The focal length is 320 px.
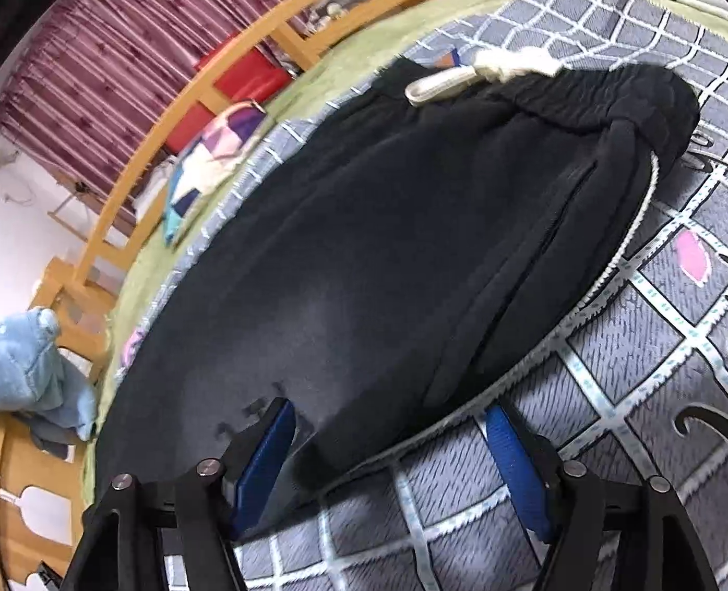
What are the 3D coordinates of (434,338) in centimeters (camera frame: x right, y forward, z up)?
(2.4, 10.9, -1.5)

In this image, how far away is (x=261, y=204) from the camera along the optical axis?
0.321 metres

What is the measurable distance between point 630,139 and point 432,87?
167mm

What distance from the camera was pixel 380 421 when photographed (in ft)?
0.364

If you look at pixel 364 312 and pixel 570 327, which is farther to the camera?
pixel 364 312

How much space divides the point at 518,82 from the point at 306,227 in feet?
0.511

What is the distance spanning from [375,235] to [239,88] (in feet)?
6.781

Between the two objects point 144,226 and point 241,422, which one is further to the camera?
point 144,226

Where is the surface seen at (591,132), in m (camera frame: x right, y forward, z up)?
(0.097, 0.102, 0.075)

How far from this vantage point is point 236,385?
0.564ft

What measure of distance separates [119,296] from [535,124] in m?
1.320

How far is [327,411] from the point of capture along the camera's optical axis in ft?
0.426

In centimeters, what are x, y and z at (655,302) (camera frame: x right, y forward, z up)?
(10.4, 8.1, 0.0)

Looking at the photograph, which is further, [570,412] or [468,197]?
[468,197]

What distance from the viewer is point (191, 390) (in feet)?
0.643

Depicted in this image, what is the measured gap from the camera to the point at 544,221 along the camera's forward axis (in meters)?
0.096

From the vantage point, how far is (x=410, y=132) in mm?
173

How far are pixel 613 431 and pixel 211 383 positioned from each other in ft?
0.693

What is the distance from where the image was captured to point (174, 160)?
1720 millimetres

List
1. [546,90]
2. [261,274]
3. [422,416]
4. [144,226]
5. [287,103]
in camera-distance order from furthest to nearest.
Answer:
[144,226] → [287,103] → [261,274] → [546,90] → [422,416]

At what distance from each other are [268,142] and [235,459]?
0.463 m

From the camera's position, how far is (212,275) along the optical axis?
31.6 cm

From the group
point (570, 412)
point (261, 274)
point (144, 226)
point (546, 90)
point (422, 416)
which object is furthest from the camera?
point (144, 226)
